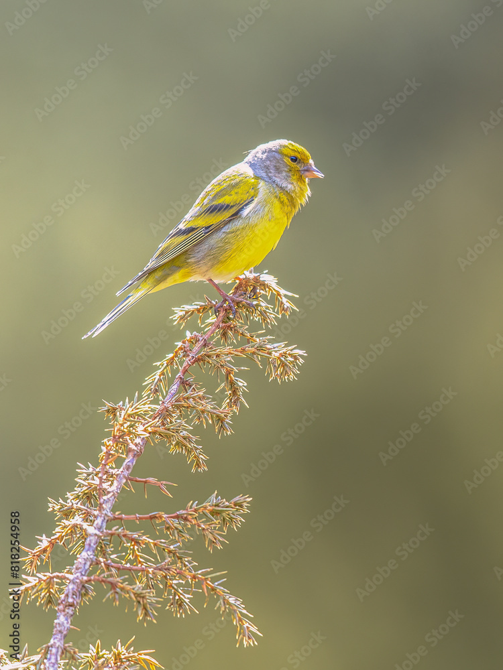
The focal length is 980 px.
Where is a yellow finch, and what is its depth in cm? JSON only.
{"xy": [229, 224], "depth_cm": 39.5}
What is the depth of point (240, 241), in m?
0.389
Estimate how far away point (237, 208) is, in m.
0.400
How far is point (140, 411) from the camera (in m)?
0.243
